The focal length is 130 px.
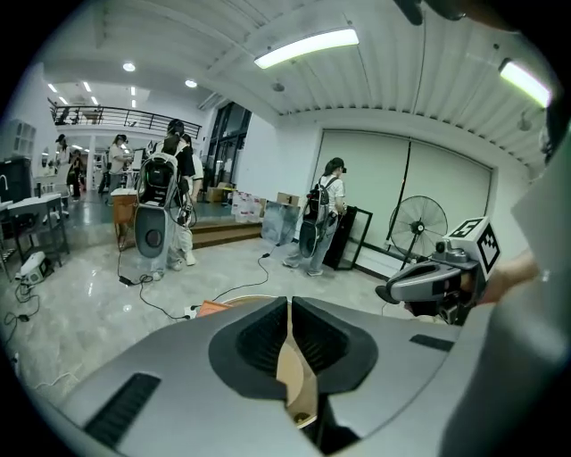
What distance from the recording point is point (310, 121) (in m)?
2.436

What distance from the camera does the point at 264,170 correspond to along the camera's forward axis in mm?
3276

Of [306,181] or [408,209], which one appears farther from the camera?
[306,181]

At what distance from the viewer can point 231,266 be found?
1635mm

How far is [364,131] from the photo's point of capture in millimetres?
2063

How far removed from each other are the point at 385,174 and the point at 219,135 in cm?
656.7

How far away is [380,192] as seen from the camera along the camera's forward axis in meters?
2.095

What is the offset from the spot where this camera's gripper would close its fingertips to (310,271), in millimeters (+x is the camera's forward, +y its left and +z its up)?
(1744, -313, -542)

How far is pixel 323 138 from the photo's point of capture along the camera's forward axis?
2556 mm

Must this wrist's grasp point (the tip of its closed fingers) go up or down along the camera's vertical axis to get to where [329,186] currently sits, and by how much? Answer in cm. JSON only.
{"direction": "up", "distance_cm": 57.3}

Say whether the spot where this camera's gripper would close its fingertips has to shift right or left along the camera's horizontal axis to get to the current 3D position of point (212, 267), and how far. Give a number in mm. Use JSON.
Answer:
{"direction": "left", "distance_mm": 925}

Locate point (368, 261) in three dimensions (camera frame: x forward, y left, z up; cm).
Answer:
(218.1, -146.2, -57.7)

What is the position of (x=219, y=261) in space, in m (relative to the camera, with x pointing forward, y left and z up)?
(1.654, 0.890, -0.425)

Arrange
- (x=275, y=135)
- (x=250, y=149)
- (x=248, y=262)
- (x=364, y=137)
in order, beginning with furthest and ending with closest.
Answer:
1. (x=250, y=149)
2. (x=275, y=135)
3. (x=364, y=137)
4. (x=248, y=262)

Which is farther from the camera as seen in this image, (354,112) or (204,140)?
(204,140)

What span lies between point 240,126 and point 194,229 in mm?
4329

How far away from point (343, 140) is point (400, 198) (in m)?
1.571

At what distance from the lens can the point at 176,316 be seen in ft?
2.507

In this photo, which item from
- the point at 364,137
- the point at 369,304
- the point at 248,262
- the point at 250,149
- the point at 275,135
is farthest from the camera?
the point at 250,149

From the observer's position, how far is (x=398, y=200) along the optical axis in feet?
6.336

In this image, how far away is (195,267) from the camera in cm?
141.1

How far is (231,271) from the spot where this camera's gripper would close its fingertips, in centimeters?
163.7

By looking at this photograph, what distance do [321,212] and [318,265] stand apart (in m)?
0.753

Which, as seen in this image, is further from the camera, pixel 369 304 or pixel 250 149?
pixel 250 149

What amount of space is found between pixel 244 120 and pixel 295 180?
347.9 centimetres

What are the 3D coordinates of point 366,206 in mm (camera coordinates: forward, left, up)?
(2265, -1450, 428)

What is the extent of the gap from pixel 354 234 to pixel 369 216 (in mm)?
377
